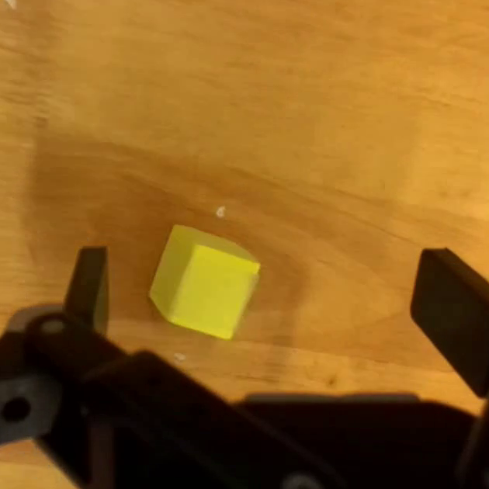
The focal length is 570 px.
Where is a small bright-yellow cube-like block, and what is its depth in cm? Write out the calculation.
Position in the image: (204, 282)
Endpoints: (158, 267), (249, 298)
Span in the image = sqrt((249 - 158)^2 + (298 - 267)^2) = 96 px
Real span: about 4.1 cm
Distance = focal length * real span / span in the image = 570 * 4.1 / 96 = 24.3 cm
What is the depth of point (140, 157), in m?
0.237
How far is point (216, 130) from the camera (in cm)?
23.8
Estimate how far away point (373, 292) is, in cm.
26.1
